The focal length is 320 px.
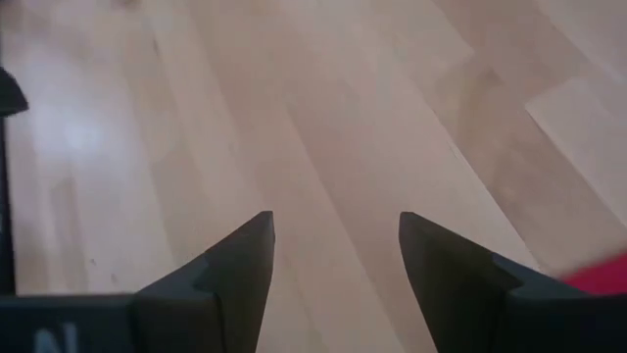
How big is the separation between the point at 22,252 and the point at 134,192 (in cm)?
15.0

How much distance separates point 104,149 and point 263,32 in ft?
0.640

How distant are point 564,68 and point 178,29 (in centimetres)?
32.9

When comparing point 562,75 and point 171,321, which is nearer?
point 171,321

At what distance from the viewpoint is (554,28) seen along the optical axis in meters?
0.203

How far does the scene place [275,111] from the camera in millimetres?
259

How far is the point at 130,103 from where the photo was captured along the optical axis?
12.59 inches

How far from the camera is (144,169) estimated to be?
291 millimetres

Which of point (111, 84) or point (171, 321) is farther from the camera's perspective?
point (111, 84)

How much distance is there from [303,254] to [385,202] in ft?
0.220

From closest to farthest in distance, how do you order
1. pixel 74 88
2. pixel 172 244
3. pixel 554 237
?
1. pixel 554 237
2. pixel 172 244
3. pixel 74 88

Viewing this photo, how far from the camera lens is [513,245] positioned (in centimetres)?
18.2

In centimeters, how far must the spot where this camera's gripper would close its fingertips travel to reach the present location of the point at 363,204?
11.0

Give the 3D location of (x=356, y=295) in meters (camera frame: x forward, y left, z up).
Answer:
(0.204, -0.028, -0.077)

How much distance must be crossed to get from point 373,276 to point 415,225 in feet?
0.387

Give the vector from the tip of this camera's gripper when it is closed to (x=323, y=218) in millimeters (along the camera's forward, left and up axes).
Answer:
(114, 3, -11)

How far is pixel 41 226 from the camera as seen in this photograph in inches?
12.58

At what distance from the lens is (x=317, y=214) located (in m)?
0.226

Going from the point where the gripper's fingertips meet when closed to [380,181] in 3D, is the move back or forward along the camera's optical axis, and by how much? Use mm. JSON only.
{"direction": "forward", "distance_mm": 107}

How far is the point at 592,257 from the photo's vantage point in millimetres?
168

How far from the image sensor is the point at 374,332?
195 mm

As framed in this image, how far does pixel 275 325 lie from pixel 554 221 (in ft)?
0.600

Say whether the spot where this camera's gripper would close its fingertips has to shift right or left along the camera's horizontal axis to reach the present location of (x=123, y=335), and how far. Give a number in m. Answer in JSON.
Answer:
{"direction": "left", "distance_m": 0.031}

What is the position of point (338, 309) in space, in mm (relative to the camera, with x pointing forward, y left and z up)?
(205, -17, -86)

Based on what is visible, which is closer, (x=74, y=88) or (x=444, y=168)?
(x=444, y=168)

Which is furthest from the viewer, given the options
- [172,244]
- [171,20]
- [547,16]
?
[171,20]

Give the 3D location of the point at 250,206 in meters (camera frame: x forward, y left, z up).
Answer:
(0.245, 0.048, -0.023)
